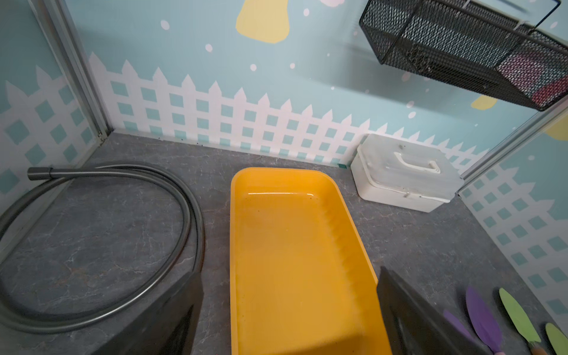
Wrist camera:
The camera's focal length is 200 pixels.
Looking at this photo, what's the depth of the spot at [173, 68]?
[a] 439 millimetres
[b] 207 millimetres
a
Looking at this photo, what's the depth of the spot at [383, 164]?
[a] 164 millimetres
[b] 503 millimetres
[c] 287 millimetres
b
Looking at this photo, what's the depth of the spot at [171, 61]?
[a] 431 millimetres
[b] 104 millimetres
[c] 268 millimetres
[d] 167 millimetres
a
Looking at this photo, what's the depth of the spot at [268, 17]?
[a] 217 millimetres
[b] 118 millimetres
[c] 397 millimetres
c
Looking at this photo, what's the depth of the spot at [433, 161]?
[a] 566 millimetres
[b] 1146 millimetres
a
